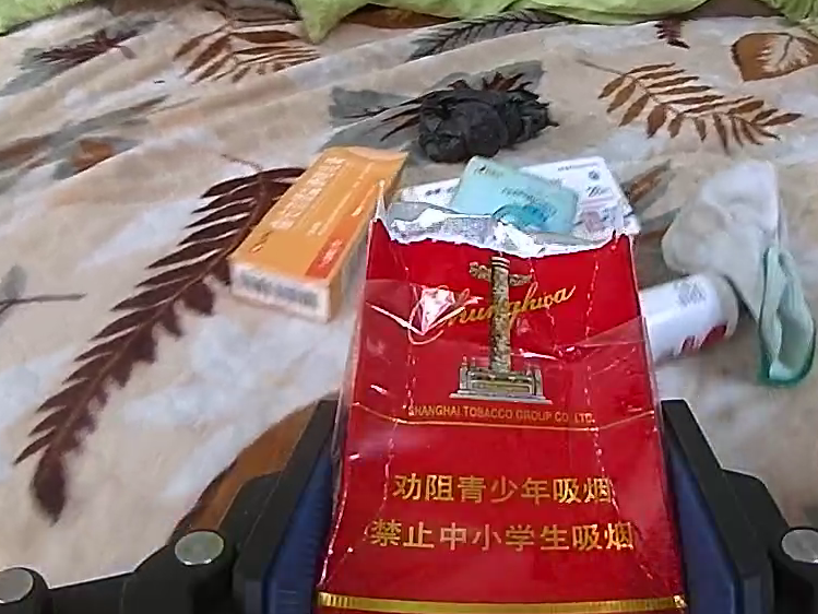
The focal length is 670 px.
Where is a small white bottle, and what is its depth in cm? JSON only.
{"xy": [686, 316], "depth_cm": 25.8}
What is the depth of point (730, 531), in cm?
7.8
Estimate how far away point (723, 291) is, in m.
0.266
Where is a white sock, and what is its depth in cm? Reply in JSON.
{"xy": [737, 225], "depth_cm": 26.8}
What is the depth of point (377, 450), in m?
0.099
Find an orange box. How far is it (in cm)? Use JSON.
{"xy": [319, 235], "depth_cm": 28.5}
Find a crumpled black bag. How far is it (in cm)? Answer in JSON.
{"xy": [475, 119], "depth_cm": 37.3}
